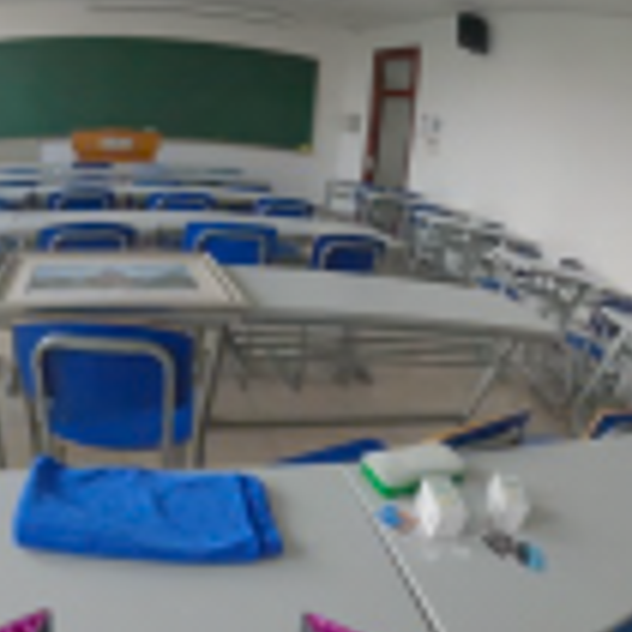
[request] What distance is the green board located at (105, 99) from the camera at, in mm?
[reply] 6063
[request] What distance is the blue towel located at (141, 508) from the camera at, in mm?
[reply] 554
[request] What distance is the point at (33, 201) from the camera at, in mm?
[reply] 2686
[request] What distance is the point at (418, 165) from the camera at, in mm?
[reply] 6177
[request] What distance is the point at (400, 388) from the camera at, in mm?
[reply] 2918
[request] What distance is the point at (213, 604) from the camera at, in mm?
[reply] 461
